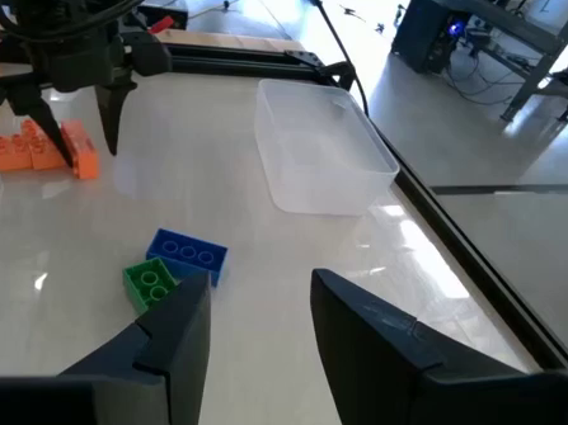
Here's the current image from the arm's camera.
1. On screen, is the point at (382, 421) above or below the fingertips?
below
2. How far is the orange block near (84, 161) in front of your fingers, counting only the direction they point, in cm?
31.2cm
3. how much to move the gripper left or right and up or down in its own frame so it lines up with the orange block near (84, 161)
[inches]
6.2in left / 1.4in down
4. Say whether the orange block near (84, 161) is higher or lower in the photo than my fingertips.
higher
